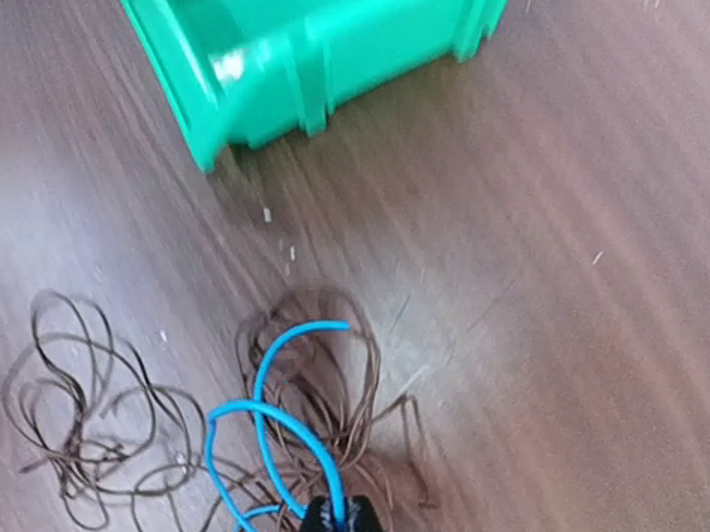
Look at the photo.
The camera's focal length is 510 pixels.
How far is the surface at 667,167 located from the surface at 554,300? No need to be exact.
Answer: From the surface at 667,167 to the surface at 554,300 it is 106 mm.
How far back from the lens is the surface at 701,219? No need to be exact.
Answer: The surface at 701,219 sits 239 mm from the camera.
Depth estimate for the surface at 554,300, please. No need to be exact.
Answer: From where the picture was taken, the surface at 554,300 is about 232 mm away.
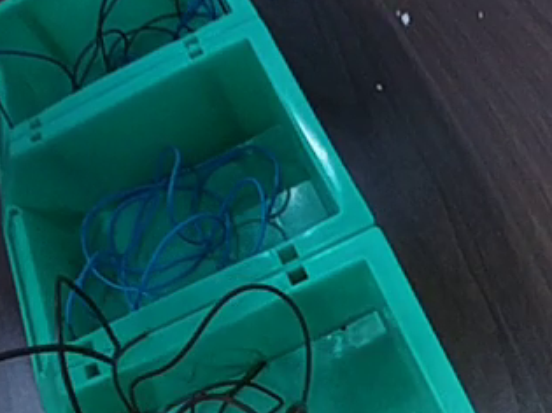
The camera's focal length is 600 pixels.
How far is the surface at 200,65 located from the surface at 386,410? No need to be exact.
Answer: From the surface at 200,65 to the surface at 386,410 it is 183 mm.
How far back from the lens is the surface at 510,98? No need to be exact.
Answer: The surface at 510,98 sits 316 mm from the camera.
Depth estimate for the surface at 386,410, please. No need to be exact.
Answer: From where the picture was taken, the surface at 386,410 is about 262 mm away.
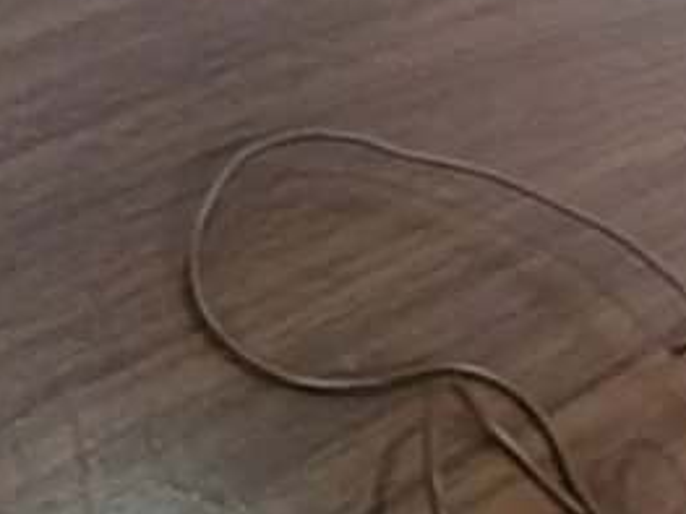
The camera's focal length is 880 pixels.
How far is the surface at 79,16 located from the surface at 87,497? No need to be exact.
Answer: From the surface at 79,16 to the surface at 87,497 it is 87 mm.
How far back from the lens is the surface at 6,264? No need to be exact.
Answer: The surface at 6,264 sits 128 mm from the camera.
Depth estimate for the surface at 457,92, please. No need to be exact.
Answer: From where the picture was taken, the surface at 457,92 is about 172 mm away.
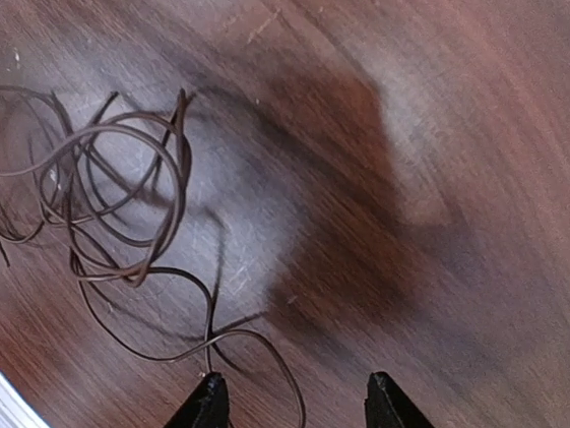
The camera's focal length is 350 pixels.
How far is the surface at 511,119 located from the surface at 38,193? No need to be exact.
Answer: From the surface at 511,119 to the surface at 38,193 it is 183 mm.
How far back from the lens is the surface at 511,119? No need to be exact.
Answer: The surface at 511,119 sits 88 mm from the camera.
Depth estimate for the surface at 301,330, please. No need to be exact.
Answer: From where the picture was taken, the surface at 301,330 is about 117 mm away.
